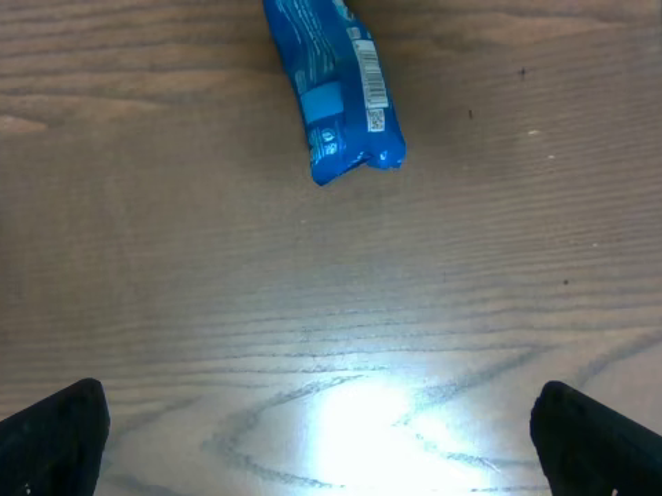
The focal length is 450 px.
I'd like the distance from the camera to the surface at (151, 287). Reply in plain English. From the viewpoint of this photo, the surface at (151, 287) is 276 mm away.
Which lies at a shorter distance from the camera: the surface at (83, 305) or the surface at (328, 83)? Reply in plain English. Between the surface at (83, 305) and the surface at (328, 83), the one more in the foreground is the surface at (328, 83).
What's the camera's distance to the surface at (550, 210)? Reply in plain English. The surface at (550, 210) sits 269 mm from the camera.
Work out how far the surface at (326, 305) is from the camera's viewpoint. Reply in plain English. Relative to the camera, the surface at (326, 305) sits at a depth of 275 mm.
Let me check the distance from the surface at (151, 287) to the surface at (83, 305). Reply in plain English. A straight line from the surface at (151, 287) to the surface at (83, 305) would be 46 mm long.
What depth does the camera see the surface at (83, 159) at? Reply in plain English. Seen from the camera, the surface at (83, 159) lies at a depth of 271 mm.
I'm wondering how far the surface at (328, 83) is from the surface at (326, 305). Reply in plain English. As the crow flies, the surface at (326, 305) to the surface at (328, 83) is 128 mm.
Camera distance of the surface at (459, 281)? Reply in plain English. The image puts the surface at (459, 281) at a depth of 273 mm.
